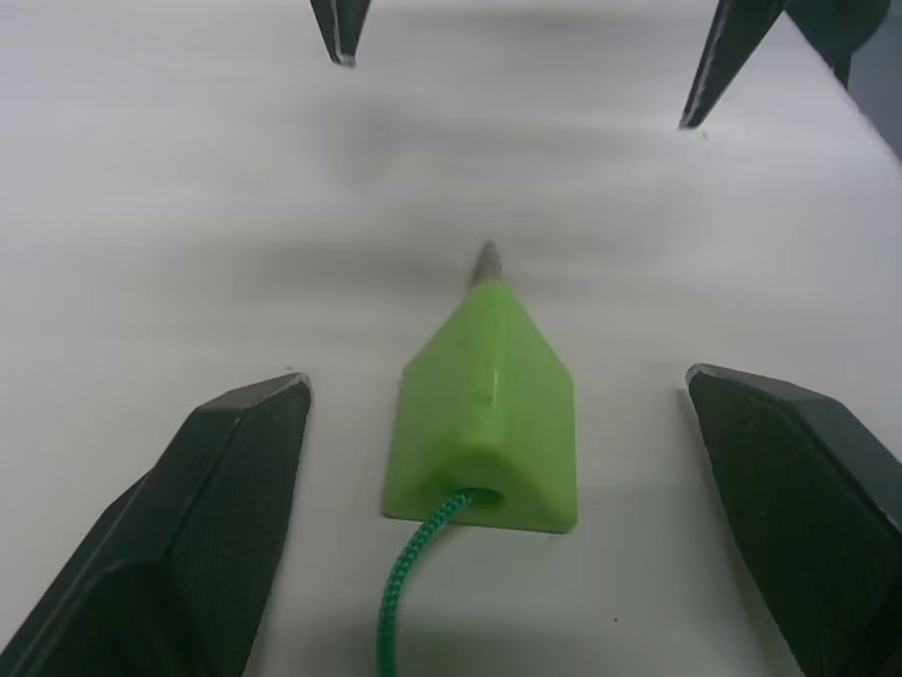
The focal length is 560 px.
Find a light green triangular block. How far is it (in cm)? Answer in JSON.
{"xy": [484, 422], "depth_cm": 7.3}
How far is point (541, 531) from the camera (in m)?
0.088
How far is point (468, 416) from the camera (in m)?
0.074
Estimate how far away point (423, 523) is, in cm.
8.4
